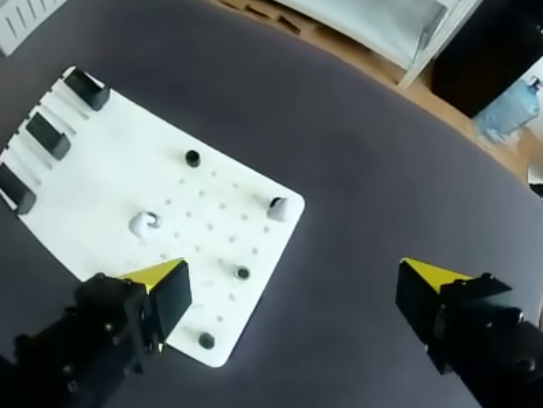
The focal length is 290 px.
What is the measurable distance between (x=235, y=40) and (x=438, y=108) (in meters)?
1.381

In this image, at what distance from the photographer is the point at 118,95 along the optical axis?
0.244 m

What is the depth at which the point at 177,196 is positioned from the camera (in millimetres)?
228

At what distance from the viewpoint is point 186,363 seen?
0.198 m

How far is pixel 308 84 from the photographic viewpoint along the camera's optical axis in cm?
28.6

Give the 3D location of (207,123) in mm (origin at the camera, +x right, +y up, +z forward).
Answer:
(-60, 72, 255)

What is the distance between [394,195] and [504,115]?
148.3 cm

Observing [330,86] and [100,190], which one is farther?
[330,86]

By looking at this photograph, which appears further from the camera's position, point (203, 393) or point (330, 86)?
point (330, 86)

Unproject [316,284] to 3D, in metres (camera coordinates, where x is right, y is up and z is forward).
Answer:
(0.036, -0.066, 0.230)

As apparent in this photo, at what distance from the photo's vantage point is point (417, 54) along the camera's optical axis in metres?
1.155

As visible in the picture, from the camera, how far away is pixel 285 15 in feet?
4.121

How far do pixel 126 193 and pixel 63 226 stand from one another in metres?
0.069

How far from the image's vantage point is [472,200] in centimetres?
27.8

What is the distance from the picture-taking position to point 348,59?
1.267m

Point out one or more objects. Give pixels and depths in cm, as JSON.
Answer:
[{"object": "earbuds", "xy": [144, 221], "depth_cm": 19.0}]

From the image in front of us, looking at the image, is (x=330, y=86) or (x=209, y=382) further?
(x=330, y=86)

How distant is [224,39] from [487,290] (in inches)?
13.03
